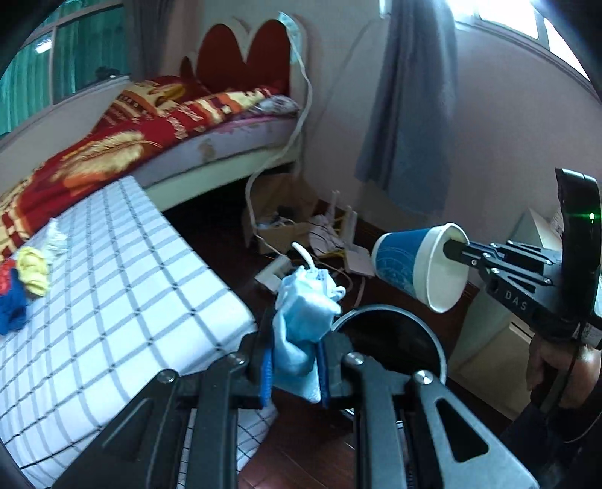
If I'm looking through this camera, how far away is the checked table at column 112, row 301? (Unit: inches) Round it. 7
Between the point at column 370, row 107 and the blue-grey curtain at column 409, row 112, which is at greater depth? point at column 370, row 107
What's the depth of the point at column 139, row 321 in this frame? (Unit: inches) Round it. 7
